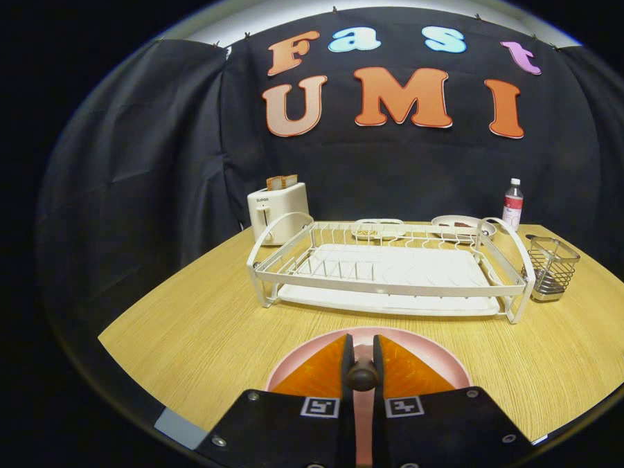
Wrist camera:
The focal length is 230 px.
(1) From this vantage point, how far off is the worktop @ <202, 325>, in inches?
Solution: Estimated at 12.0 inches.
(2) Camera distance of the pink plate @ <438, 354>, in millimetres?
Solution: I'd say 167 millimetres.
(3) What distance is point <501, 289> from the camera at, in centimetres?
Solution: It's roughly 18.8 centimetres from the lens.
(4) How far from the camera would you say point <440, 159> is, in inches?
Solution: Depth: 25.8 inches.
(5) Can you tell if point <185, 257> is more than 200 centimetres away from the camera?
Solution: no
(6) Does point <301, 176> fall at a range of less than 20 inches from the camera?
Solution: no
